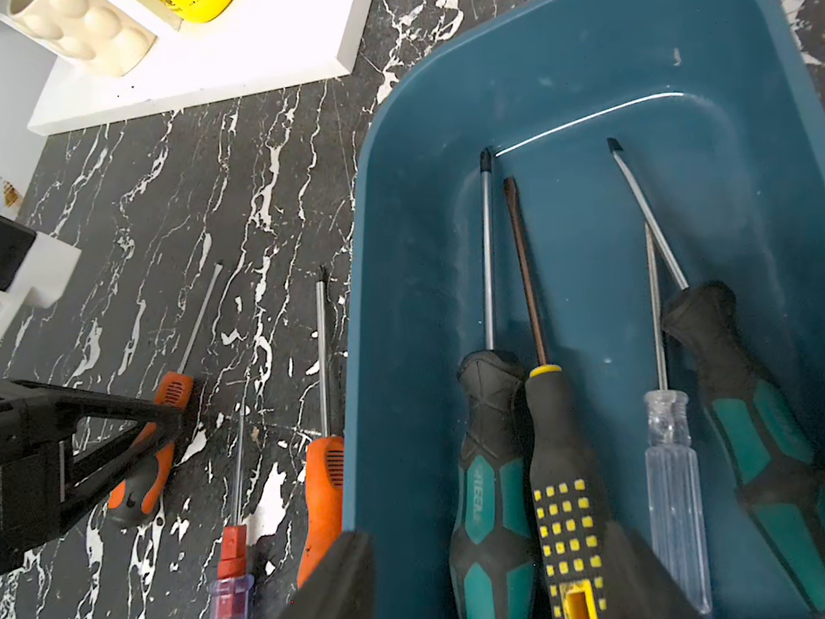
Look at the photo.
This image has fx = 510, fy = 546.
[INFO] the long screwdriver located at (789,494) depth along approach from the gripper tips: 43 mm.
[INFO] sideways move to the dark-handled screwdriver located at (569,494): Right by 27 mm.
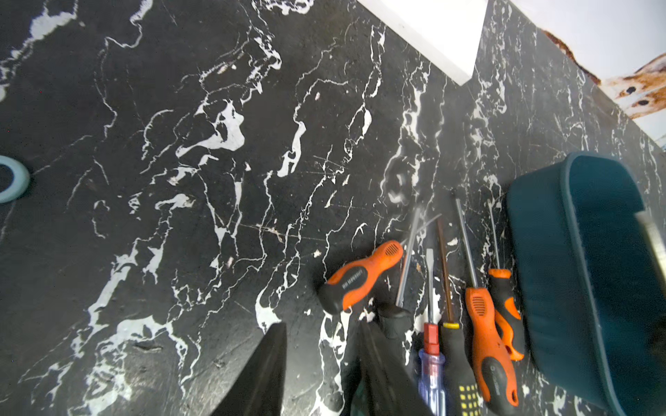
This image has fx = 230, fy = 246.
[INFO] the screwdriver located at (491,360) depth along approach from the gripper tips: 66 mm.
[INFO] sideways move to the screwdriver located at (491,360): Right by 151 mm.
